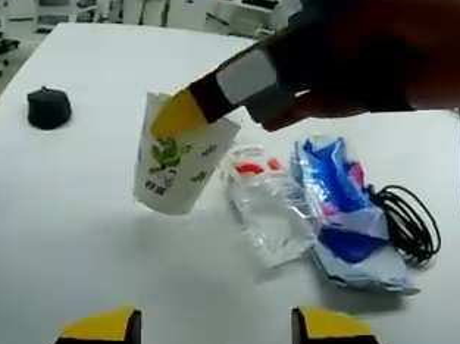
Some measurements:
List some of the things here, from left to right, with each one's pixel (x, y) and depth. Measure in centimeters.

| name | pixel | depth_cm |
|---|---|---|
| black computer mouse | [47, 108] | 35.7 |
| clear plastic bag | [269, 203] | 29.0 |
| blue plastic package | [353, 247] | 28.6 |
| coiled black cable | [413, 231] | 34.1 |

